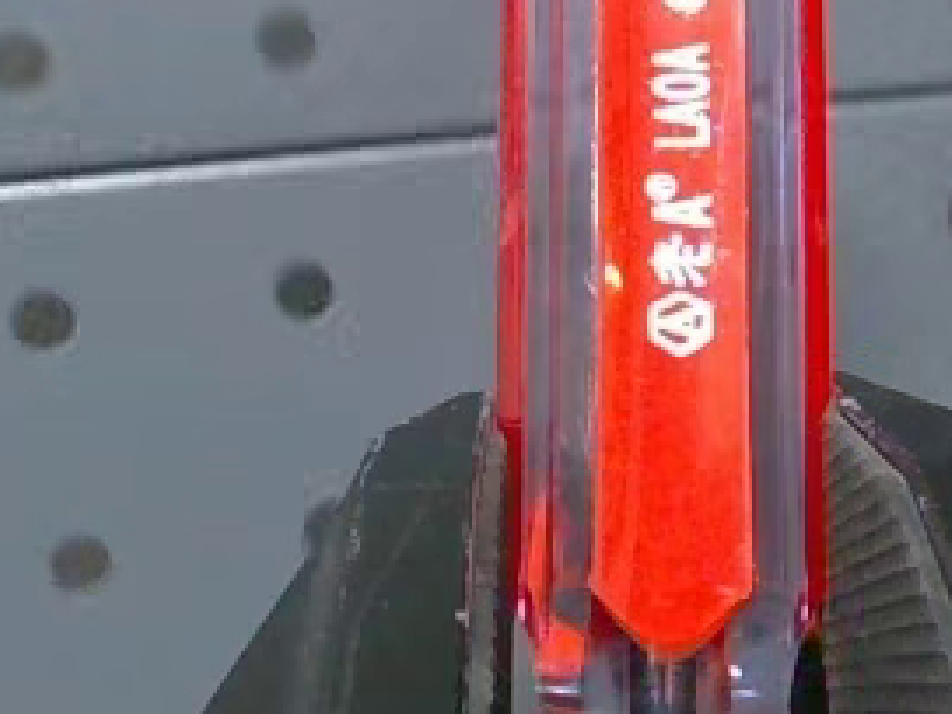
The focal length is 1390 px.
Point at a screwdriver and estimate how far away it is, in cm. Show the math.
Location: (663, 232)
Endpoints: (498, 418), (824, 414)
Span in pixels = sqrt((824 - 498)^2 + (418 - 414)^2) = 326 px
Physical span ≈ 2.2 cm
Distance from the camera = focal length * physical span / span in pixels = 1390 * 2.2 / 326 = 9.4 cm
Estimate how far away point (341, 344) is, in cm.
15.6
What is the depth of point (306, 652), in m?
0.071
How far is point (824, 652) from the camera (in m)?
0.092
